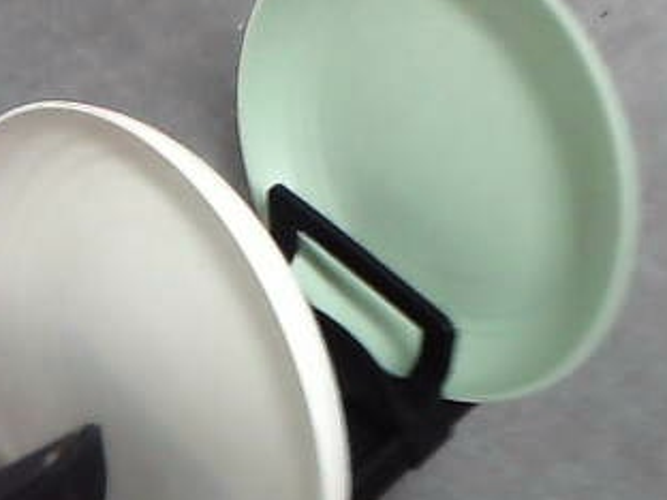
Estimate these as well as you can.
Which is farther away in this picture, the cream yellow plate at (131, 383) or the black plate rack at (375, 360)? black plate rack
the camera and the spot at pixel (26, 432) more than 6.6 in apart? yep
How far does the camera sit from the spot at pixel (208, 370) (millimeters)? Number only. 323
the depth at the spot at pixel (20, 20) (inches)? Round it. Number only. 24
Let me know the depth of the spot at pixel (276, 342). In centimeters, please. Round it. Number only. 29
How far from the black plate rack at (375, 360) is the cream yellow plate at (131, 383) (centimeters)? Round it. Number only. 12
